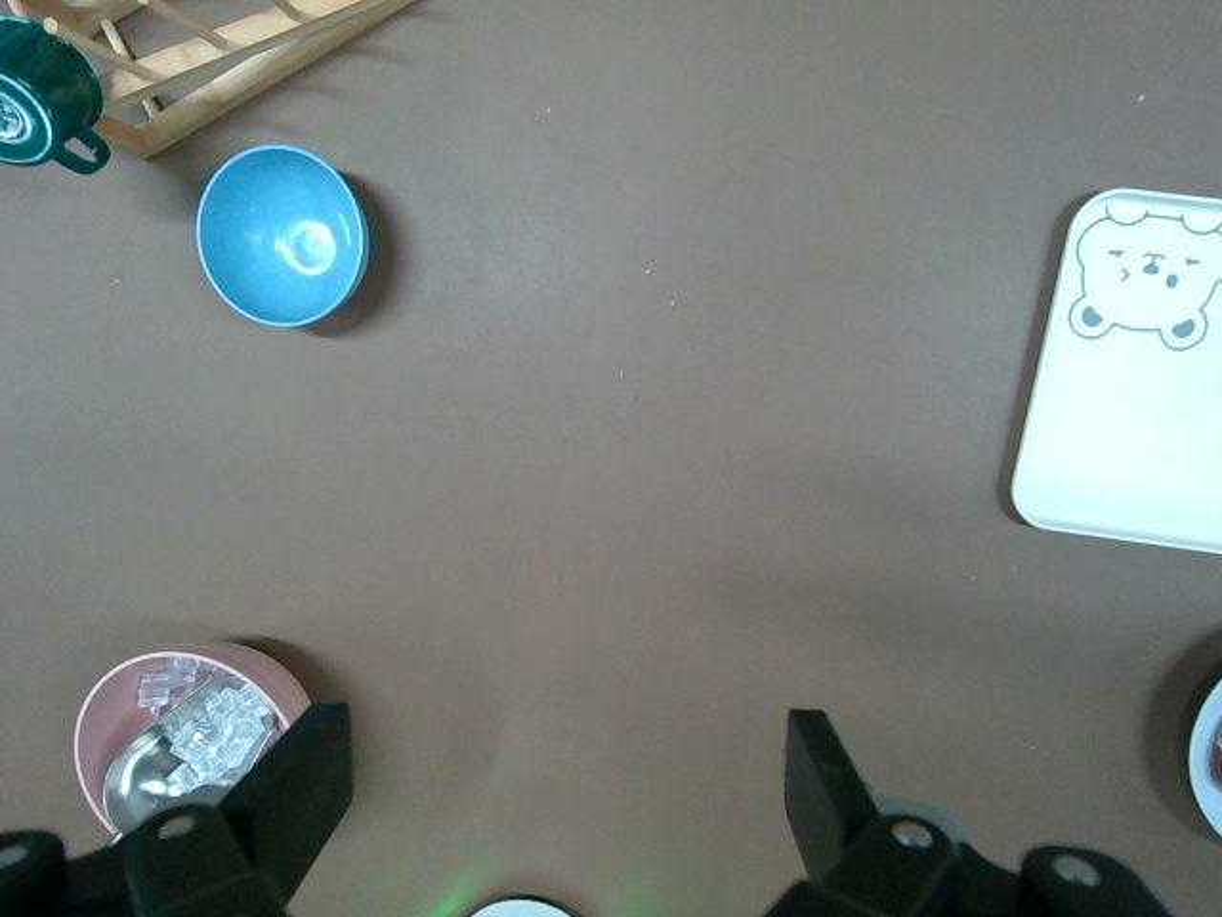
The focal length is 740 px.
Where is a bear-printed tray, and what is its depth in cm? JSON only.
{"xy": [1121, 434], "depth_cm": 59.0}
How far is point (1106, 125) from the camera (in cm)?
55.9
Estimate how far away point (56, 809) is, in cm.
72.8
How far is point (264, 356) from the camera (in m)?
0.64
